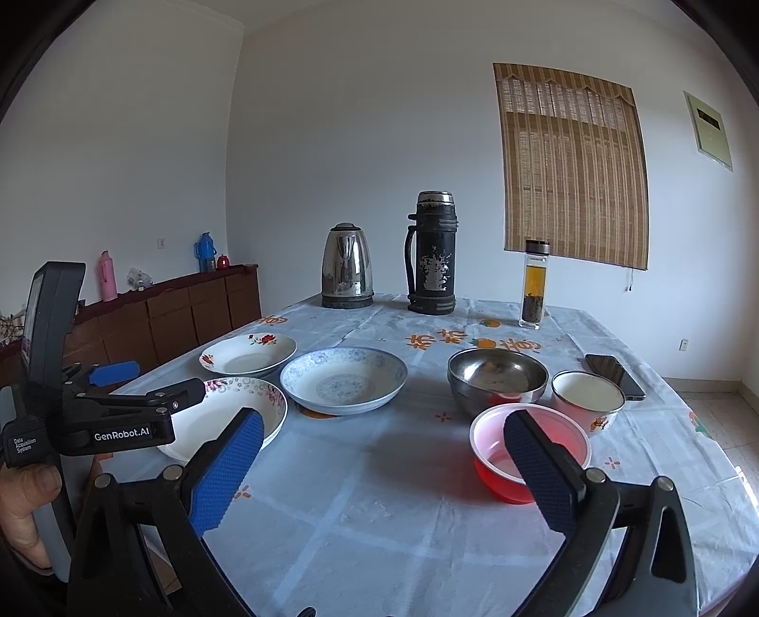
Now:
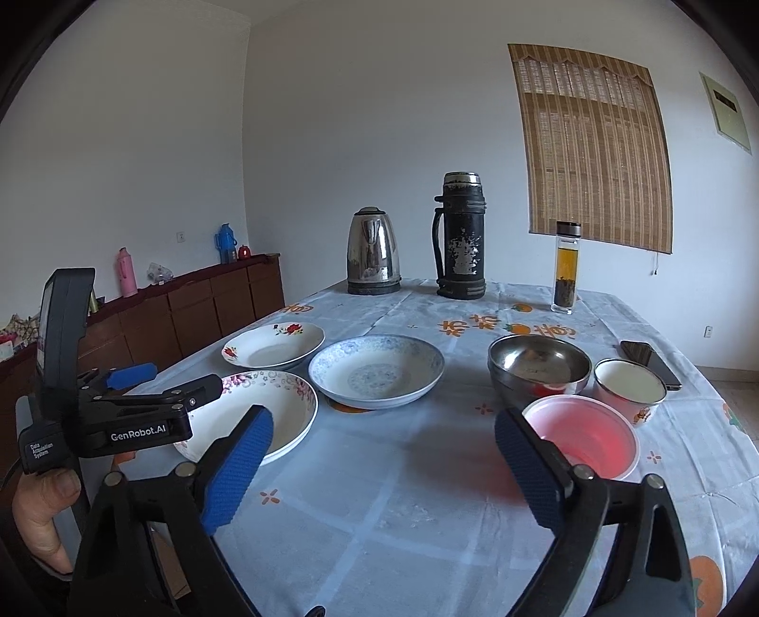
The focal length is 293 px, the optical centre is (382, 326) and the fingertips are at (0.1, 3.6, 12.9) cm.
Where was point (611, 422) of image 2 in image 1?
[565, 429]
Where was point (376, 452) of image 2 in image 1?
[340, 454]
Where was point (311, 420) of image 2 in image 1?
[280, 424]
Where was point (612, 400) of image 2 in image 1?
[567, 409]
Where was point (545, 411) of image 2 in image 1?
[496, 419]
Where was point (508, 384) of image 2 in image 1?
[466, 393]
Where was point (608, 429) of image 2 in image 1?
[561, 436]
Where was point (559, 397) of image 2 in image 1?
[513, 405]
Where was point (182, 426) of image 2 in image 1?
[165, 430]
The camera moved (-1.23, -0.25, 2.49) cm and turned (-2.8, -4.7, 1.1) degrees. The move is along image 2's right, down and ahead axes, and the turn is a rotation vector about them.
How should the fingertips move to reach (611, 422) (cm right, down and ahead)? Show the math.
Match in image 1: (565, 429)
Lens distortion: too large to triangulate
Estimated depth ~ 19.8 cm
Right of the camera ~ 21.3 cm
Down from the camera ~ 8.9 cm
Offset = (right, down, depth) - fingertips = (21.3, 8.9, 19.8) - (0.1, 3.6, 12.9) = (21.2, 5.3, 6.9) cm
If I closed now, would that point be between the fingertips? no
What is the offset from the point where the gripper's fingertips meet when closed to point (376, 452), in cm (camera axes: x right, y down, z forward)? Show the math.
Match in image 1: (340, 454)
Lens distortion: too large to triangulate
Estimated depth ~ 26.4 cm
Right of the camera ~ -0.5 cm
Down from the camera ~ 12.2 cm
Offset = (right, down, depth) - fingertips = (-0.5, 12.2, 26.4) - (0.1, 3.6, 12.9) = (-0.6, 8.6, 13.5) cm
If I closed now, would that point be between the fingertips? no
